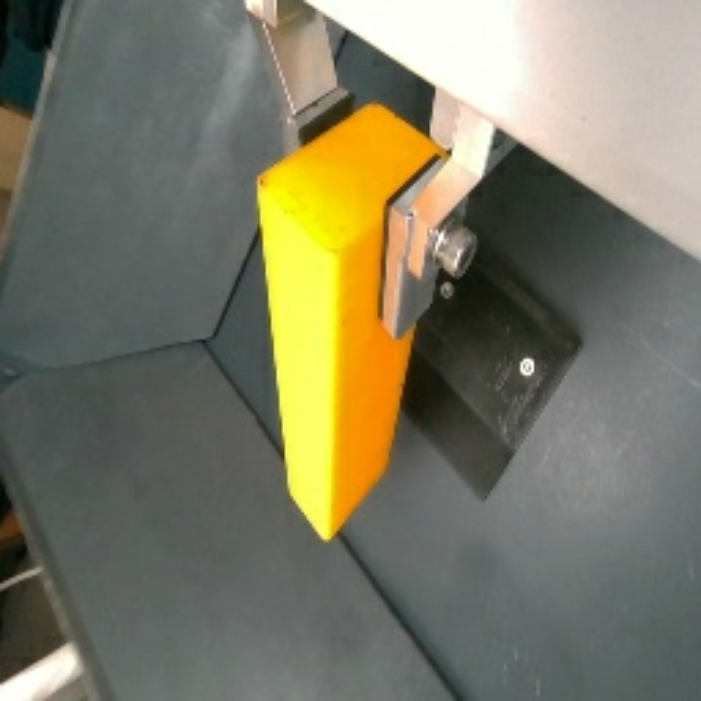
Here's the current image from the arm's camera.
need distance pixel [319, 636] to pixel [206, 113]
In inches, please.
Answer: 14.5 inches
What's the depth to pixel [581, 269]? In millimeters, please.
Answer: 307 millimeters
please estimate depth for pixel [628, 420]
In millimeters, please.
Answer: 294 millimeters
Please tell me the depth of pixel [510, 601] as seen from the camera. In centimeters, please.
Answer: 33.1 centimeters
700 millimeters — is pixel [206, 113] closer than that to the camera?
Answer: yes
